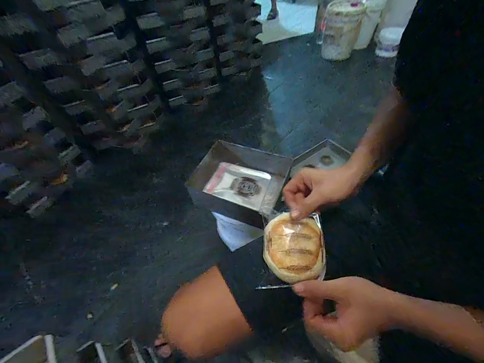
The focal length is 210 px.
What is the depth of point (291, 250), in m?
0.310
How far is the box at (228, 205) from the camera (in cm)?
65.7
